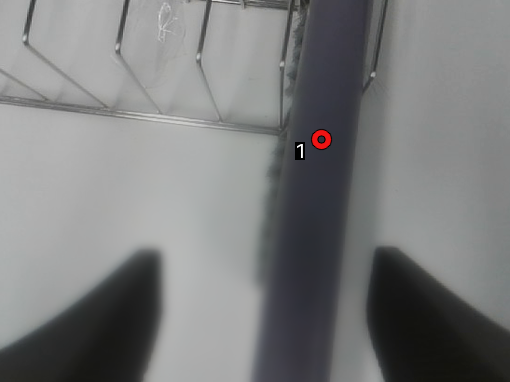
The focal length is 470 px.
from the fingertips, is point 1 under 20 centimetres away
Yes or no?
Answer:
Yes
